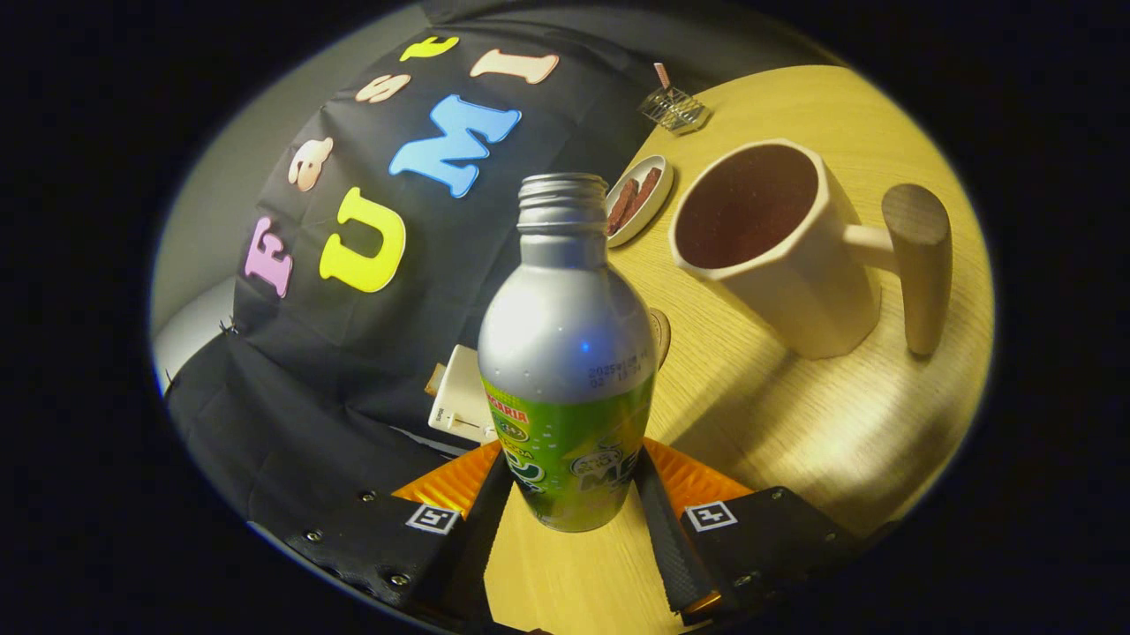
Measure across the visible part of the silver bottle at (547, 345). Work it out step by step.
Real size: about 6.0 cm
Edges: (480, 329), (656, 373)
Size in pixels = sqrt((656 - 480)^2 + (373 - 329)^2) = 181 px
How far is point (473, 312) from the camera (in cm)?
78.3
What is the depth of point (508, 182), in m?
0.666
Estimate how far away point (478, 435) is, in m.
0.480
